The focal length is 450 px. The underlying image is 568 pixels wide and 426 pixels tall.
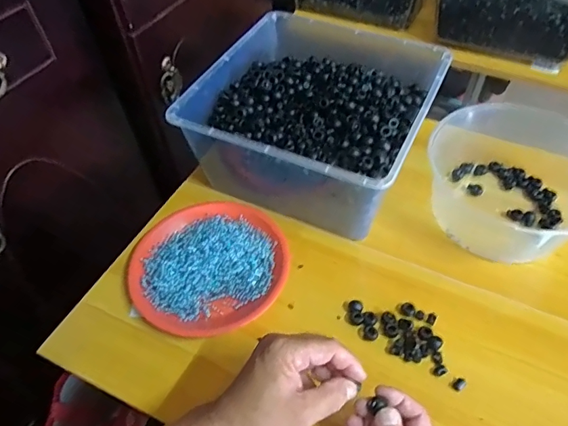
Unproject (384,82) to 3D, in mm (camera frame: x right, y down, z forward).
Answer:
(145, -186, 639)

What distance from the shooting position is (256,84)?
2.176 ft

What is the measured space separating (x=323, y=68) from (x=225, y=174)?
217mm

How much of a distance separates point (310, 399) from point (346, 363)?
0.149ft

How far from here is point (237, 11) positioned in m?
0.85

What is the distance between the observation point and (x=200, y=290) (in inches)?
21.71

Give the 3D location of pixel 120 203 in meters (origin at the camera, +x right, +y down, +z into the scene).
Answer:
(-0.272, -0.015, 0.764)

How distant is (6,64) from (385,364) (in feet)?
1.82

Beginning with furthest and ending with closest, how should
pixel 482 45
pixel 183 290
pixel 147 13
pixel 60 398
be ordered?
pixel 482 45
pixel 60 398
pixel 147 13
pixel 183 290

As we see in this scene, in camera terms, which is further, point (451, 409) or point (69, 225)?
point (69, 225)

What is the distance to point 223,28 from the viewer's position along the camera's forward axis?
2.746 feet

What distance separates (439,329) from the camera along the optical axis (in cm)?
51.9

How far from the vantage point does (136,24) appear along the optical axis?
652 millimetres

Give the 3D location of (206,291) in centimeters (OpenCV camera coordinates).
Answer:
(-9.4, 9.6, 55.2)

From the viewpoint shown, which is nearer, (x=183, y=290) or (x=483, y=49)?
(x=183, y=290)

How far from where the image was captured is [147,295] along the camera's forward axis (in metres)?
0.55

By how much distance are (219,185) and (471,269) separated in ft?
1.26

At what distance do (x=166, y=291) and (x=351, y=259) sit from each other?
9.51 inches

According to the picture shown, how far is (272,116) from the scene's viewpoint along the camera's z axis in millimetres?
654

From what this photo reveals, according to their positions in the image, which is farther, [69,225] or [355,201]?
[69,225]

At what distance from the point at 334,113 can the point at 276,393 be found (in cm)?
39.9

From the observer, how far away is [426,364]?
0.49m

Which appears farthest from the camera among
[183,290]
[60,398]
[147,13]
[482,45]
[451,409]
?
[482,45]
